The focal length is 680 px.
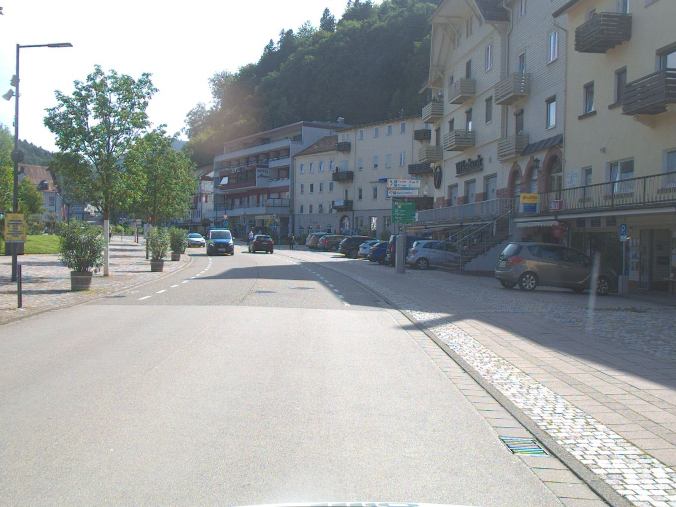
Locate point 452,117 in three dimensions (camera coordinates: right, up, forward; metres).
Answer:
(8.65, 9.76, 51.54)

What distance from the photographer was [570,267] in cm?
2300

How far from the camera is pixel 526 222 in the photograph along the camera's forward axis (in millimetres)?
32055

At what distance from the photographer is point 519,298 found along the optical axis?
19.3 metres

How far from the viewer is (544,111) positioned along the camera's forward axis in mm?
36487

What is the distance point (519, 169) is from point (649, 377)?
105 feet

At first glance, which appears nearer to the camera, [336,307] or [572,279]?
[336,307]

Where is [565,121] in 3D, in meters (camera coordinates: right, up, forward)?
(11.13, 6.13, 33.51)

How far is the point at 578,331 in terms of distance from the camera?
12.3 m

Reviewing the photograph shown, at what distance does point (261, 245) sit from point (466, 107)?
812 inches

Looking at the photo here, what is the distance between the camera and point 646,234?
86.9ft

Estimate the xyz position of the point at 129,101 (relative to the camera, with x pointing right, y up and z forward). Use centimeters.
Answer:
(-729, 509, 2375)

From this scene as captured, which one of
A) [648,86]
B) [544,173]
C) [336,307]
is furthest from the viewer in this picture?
[544,173]

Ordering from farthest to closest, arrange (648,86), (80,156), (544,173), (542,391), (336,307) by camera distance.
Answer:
(544,173) → (648,86) → (80,156) → (336,307) → (542,391)

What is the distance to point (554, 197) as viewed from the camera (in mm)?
29122

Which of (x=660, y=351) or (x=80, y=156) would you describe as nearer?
(x=660, y=351)

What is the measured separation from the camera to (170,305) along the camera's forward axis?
15394 millimetres

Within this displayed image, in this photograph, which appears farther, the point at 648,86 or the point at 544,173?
the point at 544,173

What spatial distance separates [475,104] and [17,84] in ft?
105

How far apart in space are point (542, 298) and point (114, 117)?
15.3 m

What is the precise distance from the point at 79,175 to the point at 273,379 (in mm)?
17647

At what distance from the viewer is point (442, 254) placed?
36808 mm

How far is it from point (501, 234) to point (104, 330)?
83.7 ft
